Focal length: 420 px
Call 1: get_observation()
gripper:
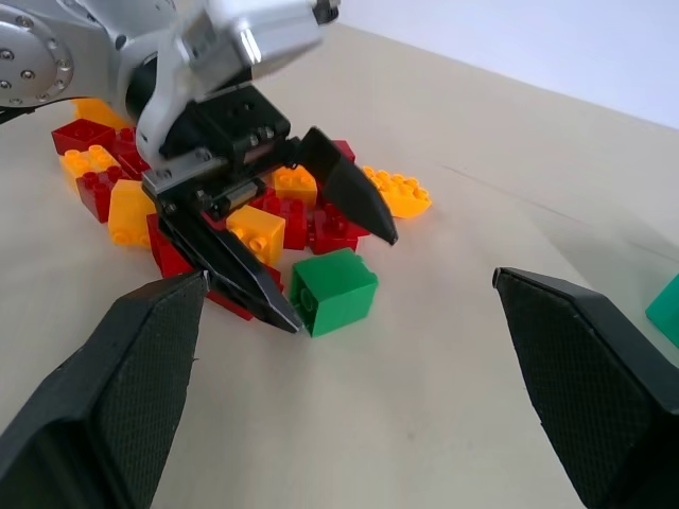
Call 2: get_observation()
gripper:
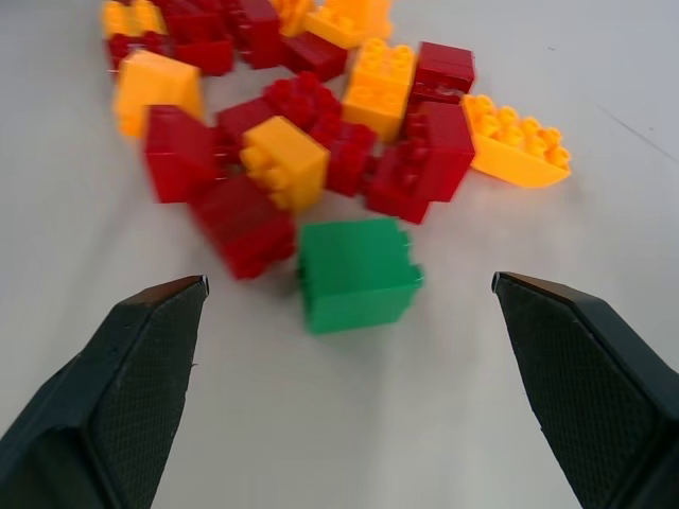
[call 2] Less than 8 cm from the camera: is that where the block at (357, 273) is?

No

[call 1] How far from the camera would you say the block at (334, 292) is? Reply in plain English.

Around 21.1 cm.

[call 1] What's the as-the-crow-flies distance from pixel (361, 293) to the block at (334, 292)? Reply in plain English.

approx 1.6 cm

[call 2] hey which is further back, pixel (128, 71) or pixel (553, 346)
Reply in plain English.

Probably pixel (128, 71).

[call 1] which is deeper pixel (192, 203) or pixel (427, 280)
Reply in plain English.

The farther one is pixel (427, 280).

